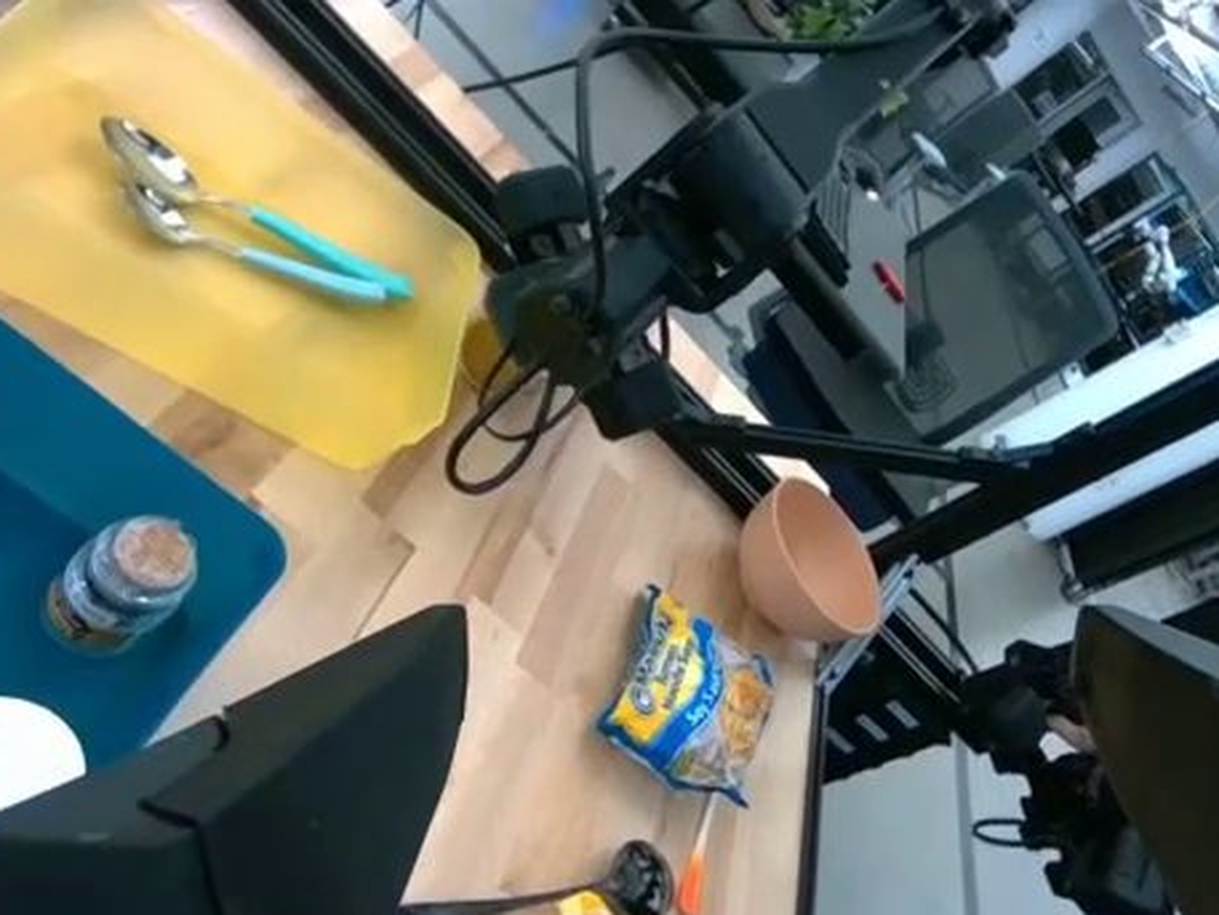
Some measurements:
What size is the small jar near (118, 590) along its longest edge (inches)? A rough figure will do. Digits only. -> 3
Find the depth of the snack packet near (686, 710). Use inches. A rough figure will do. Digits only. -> 22
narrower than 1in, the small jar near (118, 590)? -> no
